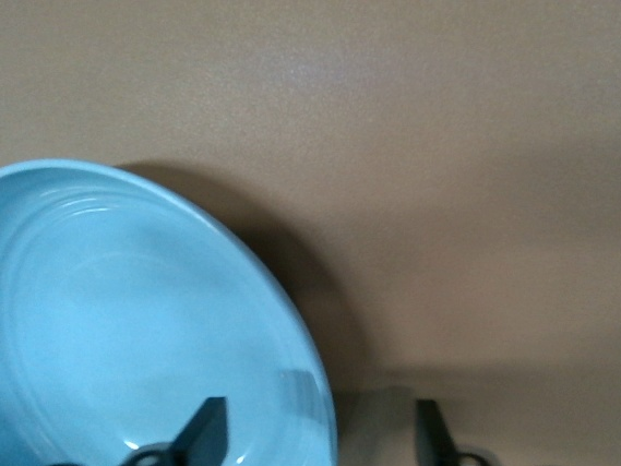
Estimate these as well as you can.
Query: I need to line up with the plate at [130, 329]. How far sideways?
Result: left: 88 mm
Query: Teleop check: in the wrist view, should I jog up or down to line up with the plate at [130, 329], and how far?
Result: up: 27 mm
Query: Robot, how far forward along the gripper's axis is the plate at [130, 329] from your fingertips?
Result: 29 mm
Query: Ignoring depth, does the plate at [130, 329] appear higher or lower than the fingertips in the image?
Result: higher
